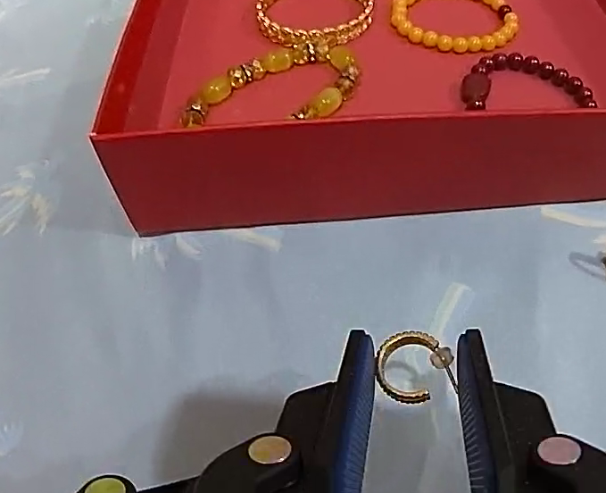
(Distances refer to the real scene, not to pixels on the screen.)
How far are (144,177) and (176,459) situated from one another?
0.084 meters

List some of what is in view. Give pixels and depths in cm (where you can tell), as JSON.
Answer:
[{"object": "red box", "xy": [431, 163], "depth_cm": 16.4}, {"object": "gold hoop earring", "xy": [404, 371]}]

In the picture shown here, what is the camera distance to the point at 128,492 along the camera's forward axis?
0.232 ft

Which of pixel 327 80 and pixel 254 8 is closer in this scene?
pixel 327 80

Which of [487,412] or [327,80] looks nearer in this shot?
[487,412]

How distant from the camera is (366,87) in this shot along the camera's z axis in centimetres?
22.5

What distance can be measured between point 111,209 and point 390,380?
0.118m

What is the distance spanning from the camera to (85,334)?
0.565 ft

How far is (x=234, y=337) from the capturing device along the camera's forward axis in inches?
6.67

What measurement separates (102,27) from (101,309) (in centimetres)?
16.6

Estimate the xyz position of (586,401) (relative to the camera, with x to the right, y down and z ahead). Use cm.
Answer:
(8.5, 5.0, 14.9)

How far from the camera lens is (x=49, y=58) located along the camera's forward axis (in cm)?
25.4

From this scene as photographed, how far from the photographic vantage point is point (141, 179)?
0.538 ft

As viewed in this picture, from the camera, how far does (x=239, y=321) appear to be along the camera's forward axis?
0.172 metres

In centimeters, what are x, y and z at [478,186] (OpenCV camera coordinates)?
(5.8, -2.0, 17.6)

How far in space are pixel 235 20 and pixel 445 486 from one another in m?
0.226

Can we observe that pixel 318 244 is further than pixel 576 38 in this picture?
No

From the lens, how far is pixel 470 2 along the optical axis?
26.1cm
